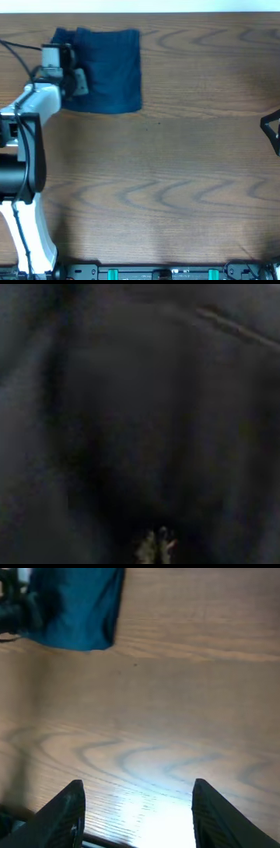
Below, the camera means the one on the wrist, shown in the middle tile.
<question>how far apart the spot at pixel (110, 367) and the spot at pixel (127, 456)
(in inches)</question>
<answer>1 inch</answer>
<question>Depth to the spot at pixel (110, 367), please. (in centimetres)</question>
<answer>12 centimetres</answer>
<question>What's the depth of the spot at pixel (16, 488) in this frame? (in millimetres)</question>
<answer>109 millimetres</answer>
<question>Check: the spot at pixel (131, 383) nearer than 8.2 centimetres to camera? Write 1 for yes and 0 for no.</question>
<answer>0</answer>
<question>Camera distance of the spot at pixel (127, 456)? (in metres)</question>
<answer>0.12 metres</answer>
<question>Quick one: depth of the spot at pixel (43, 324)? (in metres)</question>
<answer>0.12 metres</answer>
